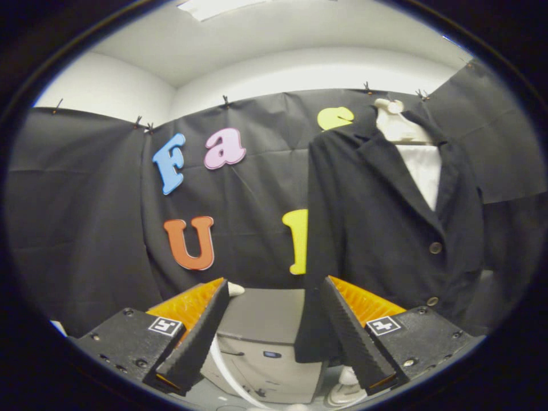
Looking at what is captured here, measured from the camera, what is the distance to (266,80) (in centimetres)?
89.5

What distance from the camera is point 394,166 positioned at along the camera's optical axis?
258mm

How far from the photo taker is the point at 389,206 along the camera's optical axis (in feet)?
0.842

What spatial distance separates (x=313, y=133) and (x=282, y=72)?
0.646m

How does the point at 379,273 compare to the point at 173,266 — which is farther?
the point at 173,266

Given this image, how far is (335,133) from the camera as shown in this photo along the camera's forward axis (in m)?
0.325

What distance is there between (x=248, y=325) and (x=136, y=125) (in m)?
1.313

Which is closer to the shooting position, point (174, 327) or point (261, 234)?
point (174, 327)

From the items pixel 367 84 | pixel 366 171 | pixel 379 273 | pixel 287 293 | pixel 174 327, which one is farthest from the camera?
pixel 367 84

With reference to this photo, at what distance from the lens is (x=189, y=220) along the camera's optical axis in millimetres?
841

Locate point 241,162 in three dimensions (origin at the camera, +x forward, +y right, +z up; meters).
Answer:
(0.810, -0.147, 0.222)

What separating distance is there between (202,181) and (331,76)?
3.418 ft

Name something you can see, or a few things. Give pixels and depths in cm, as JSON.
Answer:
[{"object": "dark buttoned jacket", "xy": [382, 229], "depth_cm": 25.2}]

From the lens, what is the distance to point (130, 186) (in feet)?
2.618

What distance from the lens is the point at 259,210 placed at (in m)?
0.771

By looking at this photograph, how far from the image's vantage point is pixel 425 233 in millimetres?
229

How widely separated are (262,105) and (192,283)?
113.5cm

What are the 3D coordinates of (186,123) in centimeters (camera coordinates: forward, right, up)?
(88.1, -51.4, 55.2)
